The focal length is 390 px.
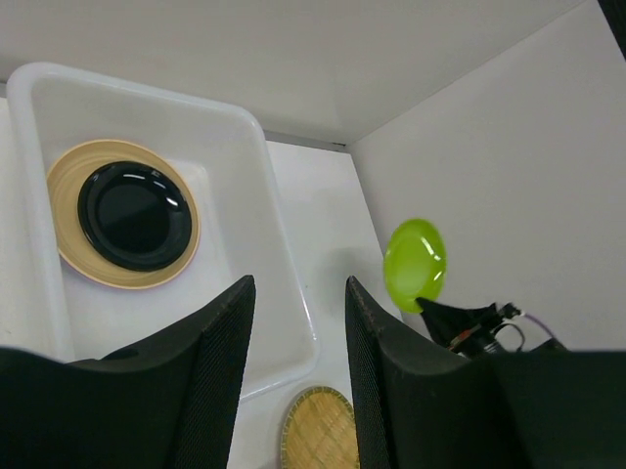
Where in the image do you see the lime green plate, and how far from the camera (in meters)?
(415, 258), 0.641 meters

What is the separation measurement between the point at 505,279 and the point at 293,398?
0.48m

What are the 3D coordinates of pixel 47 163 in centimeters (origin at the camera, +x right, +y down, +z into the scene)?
(-30.7, -8.6, 43.9)

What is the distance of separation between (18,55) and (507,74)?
0.79 metres

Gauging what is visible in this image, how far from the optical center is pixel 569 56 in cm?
67.7

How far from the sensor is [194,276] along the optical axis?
0.56 m

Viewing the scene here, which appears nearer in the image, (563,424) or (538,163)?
(563,424)

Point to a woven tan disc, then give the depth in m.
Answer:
(320,428), 0.628 m

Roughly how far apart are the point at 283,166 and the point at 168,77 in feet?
0.94

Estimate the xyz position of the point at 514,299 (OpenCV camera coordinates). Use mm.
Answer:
(404, 124, 766)

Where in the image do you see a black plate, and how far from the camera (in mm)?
(134, 215), 494 mm

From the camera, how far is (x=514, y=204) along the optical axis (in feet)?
2.47

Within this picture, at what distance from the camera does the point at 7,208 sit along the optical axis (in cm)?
43.0

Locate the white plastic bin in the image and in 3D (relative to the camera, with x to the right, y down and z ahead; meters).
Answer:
[284,283], at (-0.041, 0.065, 0.546)

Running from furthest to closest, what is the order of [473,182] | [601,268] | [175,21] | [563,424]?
[473,182] → [601,268] → [175,21] → [563,424]

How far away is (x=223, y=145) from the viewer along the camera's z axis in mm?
592

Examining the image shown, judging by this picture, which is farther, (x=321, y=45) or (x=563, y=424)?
(x=321, y=45)

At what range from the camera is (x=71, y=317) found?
0.44 m

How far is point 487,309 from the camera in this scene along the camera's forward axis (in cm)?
65.3

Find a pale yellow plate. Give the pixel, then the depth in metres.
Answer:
(65, 239), 0.428 metres

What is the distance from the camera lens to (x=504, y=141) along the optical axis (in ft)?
2.49

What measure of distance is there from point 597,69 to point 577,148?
0.432 ft
